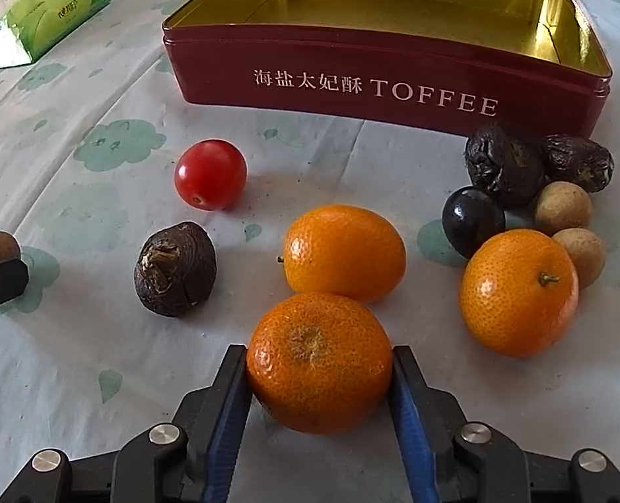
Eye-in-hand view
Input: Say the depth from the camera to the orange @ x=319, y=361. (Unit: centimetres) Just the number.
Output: 10.0
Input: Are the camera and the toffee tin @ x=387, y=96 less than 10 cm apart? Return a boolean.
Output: false
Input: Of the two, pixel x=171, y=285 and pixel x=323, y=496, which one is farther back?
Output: pixel x=171, y=285
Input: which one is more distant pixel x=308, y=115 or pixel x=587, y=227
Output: pixel x=308, y=115
